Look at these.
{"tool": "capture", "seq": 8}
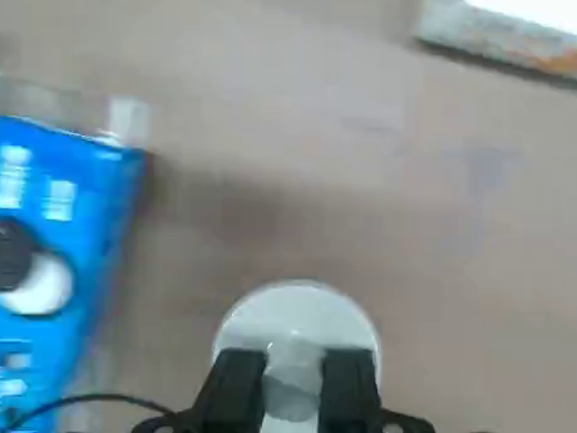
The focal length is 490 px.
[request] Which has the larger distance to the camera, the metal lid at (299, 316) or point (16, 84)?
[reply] point (16, 84)
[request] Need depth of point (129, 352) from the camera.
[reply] 35.1 cm
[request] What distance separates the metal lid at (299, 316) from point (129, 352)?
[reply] 23.3 cm
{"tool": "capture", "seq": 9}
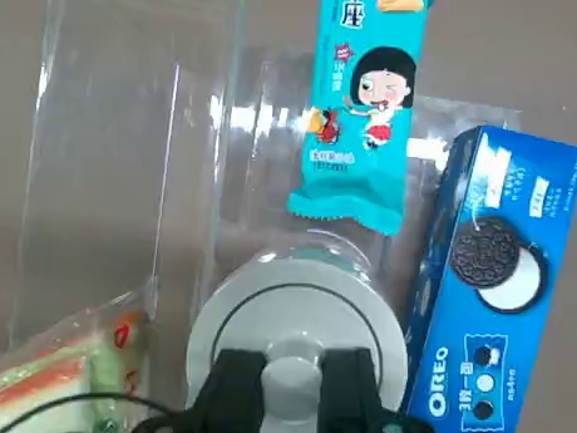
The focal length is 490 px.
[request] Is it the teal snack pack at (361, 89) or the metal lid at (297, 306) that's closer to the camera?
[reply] the metal lid
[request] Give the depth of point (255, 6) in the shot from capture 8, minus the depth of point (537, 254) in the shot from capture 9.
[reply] 6.5 cm
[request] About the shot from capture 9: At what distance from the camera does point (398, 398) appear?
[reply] 17.0 cm
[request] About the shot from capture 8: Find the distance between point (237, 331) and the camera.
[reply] 15.9 cm
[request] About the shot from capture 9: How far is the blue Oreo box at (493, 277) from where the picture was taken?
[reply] 25.3 cm
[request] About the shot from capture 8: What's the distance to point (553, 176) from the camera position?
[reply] 33.7 cm
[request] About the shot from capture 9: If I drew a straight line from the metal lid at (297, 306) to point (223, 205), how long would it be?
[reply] 19.2 cm
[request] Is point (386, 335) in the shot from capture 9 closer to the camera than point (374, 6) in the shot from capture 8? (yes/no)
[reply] yes
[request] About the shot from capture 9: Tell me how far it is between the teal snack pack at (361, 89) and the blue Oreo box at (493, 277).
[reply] 12.5 cm
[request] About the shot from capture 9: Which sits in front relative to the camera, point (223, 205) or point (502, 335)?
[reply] point (502, 335)
